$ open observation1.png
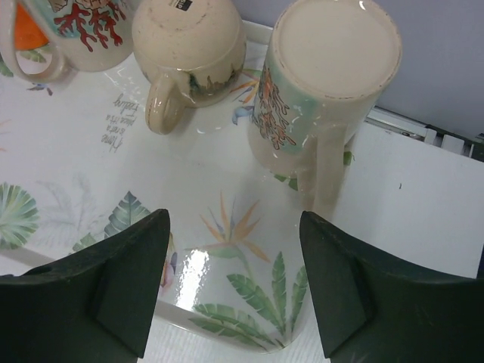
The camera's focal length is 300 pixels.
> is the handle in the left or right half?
left
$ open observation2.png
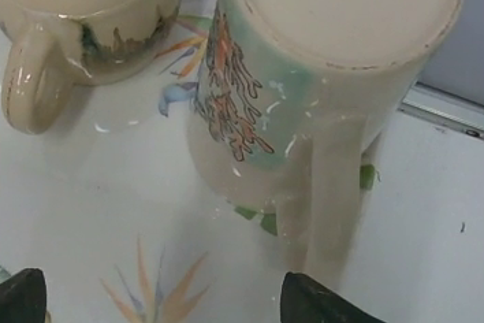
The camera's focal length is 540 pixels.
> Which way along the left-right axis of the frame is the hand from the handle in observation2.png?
right
